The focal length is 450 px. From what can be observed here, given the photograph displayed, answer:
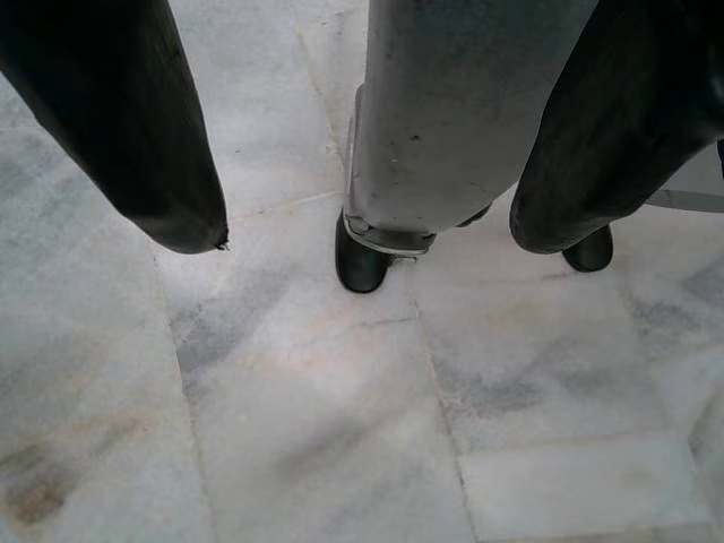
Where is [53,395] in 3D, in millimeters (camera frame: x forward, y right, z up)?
(542, -376, -141)

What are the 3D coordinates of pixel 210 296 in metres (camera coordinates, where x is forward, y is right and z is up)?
(0.555, -0.188, -0.021)

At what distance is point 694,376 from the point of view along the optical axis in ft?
1.828

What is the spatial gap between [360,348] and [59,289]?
0.379 metres

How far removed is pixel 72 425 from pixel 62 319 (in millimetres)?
130

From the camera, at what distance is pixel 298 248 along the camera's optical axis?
562 mm

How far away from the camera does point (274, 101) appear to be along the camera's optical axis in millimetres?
570

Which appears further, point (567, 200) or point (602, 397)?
point (602, 397)

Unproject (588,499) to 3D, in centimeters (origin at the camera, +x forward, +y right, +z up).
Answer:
(53.8, 27.3, -26.5)

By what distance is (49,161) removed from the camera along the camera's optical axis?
0.558m

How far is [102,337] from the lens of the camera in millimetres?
548

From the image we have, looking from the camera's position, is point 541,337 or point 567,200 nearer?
point 567,200

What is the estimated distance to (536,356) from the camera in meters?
0.555

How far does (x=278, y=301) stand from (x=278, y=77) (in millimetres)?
286

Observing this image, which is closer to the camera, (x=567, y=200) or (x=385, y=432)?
(x=567, y=200)

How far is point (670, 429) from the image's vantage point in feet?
1.800

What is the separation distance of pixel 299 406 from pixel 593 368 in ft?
1.203

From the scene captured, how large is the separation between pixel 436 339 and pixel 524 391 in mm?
125

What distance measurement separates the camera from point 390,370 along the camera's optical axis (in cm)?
55.4

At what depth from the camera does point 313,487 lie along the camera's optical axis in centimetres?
54.2
